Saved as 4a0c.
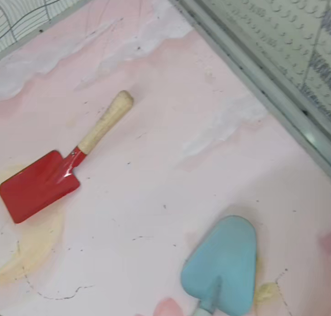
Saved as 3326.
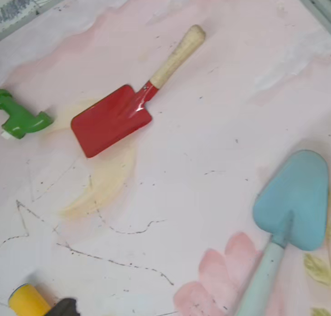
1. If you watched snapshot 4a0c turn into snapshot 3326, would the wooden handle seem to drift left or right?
right
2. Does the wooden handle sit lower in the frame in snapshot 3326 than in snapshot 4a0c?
no
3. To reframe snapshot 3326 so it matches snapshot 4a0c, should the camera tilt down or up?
up
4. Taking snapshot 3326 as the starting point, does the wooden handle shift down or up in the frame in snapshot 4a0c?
down
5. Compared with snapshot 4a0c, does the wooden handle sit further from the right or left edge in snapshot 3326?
left
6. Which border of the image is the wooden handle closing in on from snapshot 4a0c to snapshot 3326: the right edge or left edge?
right edge
